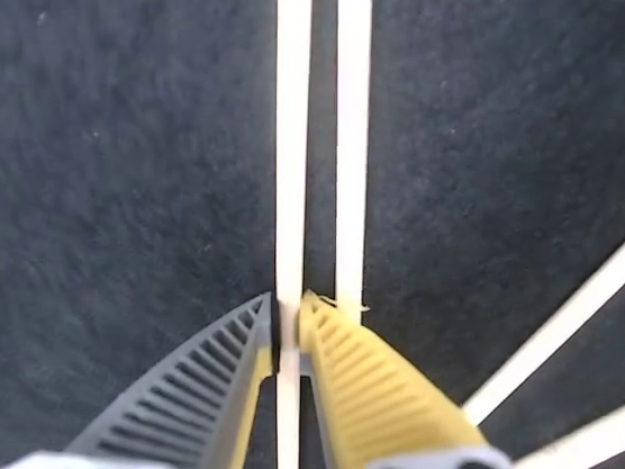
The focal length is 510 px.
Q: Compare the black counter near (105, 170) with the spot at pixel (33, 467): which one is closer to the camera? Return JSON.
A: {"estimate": "spot at pixel (33, 467)"}
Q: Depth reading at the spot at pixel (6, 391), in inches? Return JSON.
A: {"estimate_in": 4.9}
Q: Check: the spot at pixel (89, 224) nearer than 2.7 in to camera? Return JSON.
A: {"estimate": false}
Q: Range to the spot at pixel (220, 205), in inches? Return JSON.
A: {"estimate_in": 4.0}
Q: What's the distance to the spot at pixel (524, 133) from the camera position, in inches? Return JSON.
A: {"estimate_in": 3.8}
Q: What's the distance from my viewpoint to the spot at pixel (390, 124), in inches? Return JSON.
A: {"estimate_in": 3.8}
